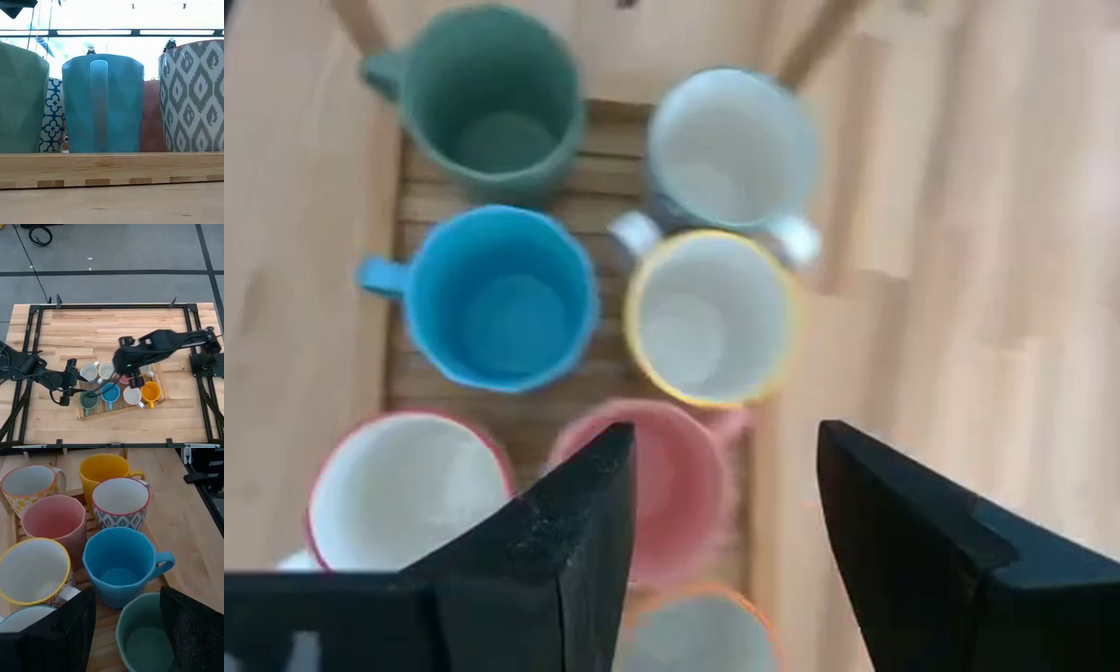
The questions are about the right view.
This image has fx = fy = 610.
The estimated width of the white mug at pixel <726, 139> is 8.6 centimeters.
